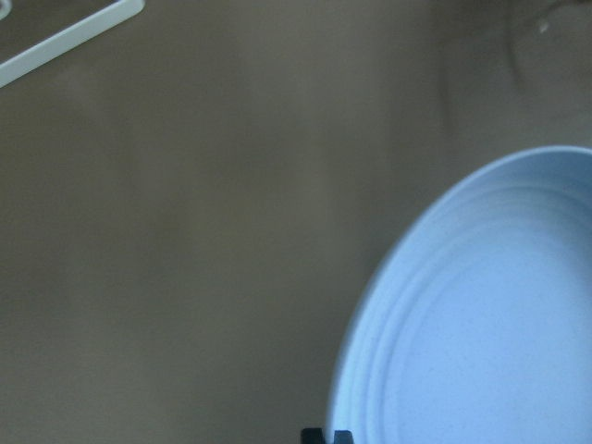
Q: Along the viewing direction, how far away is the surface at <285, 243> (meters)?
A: roughly 0.224 meters
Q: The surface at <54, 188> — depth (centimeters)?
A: roughly 21.4 centimeters
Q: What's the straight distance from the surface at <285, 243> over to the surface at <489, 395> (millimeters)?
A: roughly 122 millimeters
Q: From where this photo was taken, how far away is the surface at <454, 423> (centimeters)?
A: roughly 19.5 centimeters
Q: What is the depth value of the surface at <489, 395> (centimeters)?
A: roughly 20.2 centimeters
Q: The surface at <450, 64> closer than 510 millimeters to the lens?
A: yes
